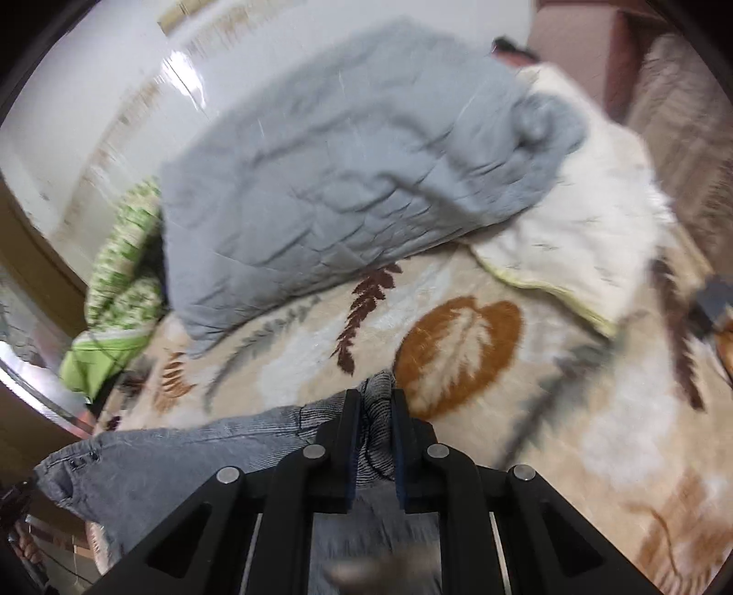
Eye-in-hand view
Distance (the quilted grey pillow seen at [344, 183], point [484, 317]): 17 centimetres.
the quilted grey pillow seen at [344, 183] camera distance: 23 centimetres.
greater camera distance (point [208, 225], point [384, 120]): Point [208, 225].
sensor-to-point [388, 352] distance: 25 centimetres.
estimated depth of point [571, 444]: 14 centimetres.
